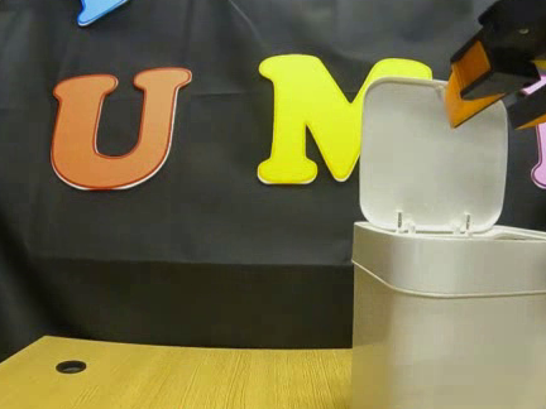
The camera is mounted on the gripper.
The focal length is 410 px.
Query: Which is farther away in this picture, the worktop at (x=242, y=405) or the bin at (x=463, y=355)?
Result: The worktop
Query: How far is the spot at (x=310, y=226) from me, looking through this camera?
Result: 69.7 centimeters
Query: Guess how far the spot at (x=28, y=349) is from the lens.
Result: 61.0 centimeters
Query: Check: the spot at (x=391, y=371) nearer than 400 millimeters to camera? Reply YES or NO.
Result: YES
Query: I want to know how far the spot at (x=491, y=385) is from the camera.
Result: 23.1 centimeters
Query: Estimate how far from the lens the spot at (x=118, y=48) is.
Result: 73.2 centimeters
